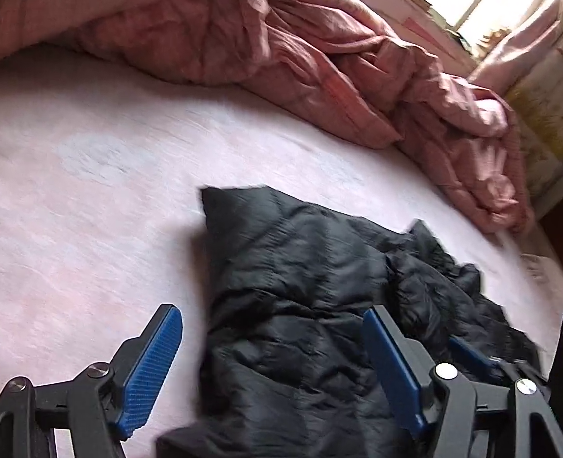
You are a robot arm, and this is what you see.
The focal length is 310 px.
Of the spot at pixel (127,390) and the pink bed seen at (24,220), the one farther from the camera is the pink bed seen at (24,220).
Compared with the spot at pixel (19,165), the spot at pixel (39,59) is farther from the lens by 6.4 centimeters.
The photo places the spot at pixel (231,343) at a depth of 15.1 centimeters.
The estimated depth of the spot at pixel (306,226) from the camera is 20.1 centimeters.
Comparing how far the spot at pixel (415,78) and the spot at pixel (281,252) are from the camera, the nearer is the spot at pixel (281,252).
The real-world distance between the spot at pixel (306,226) and the spot at pixel (19,165) is approximately 21.5 centimeters.
